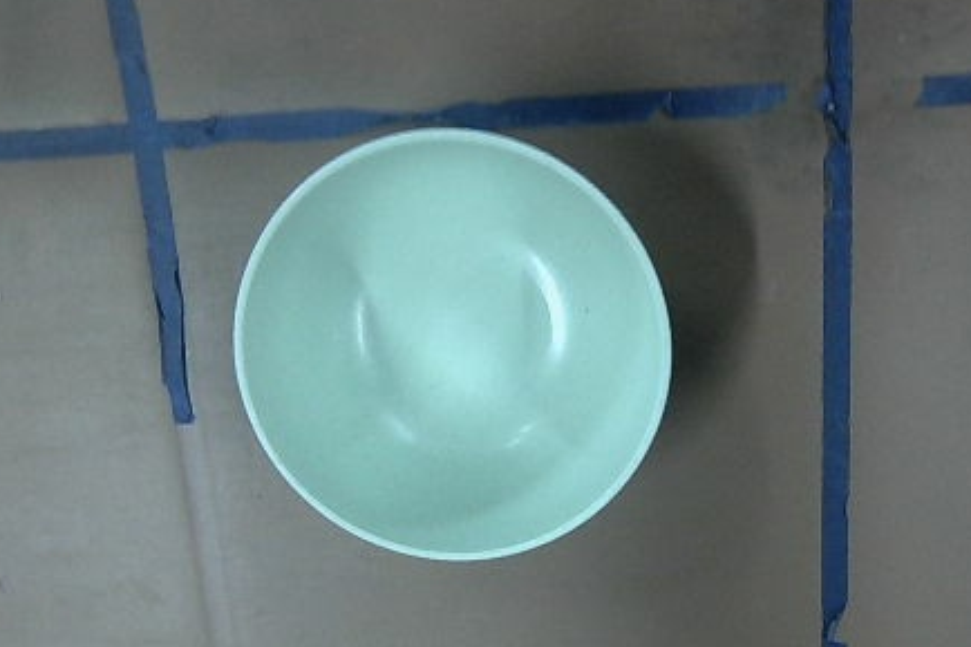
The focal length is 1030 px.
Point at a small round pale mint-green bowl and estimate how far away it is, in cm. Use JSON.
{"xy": [453, 314], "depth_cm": 36.5}
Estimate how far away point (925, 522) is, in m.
0.391
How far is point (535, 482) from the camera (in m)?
0.358
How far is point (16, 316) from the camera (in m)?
0.369
